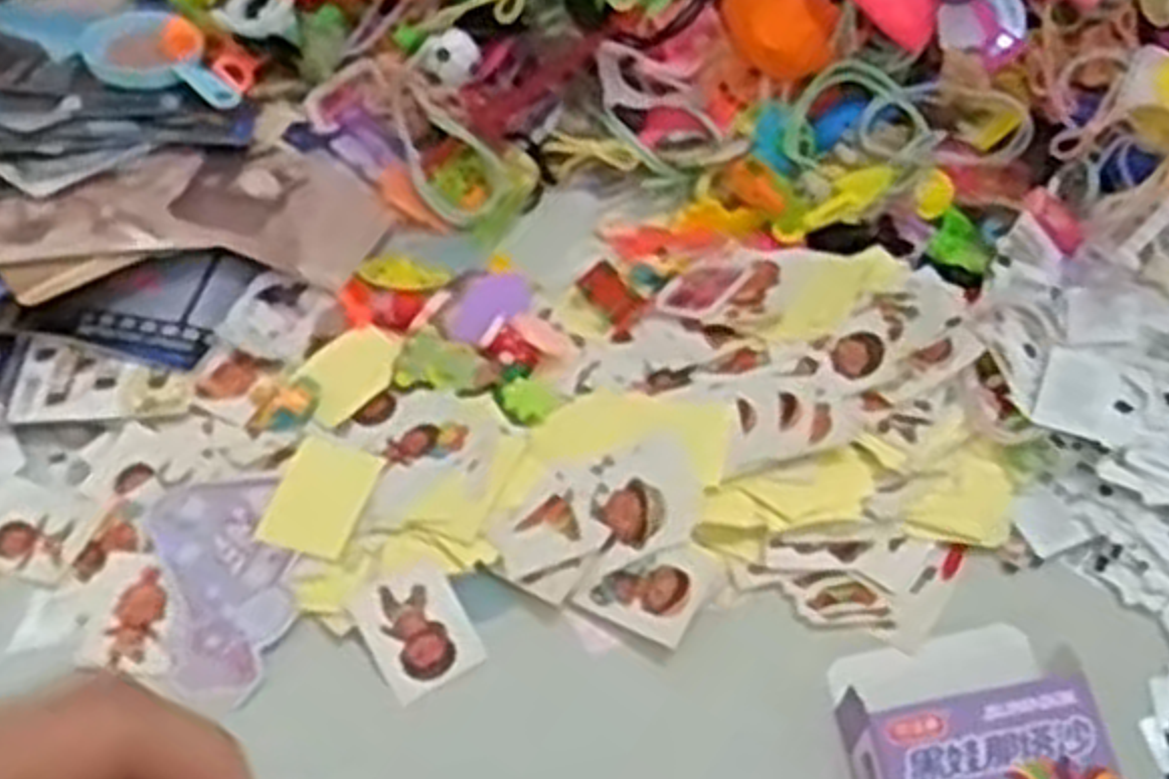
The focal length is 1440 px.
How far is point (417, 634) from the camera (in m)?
0.446
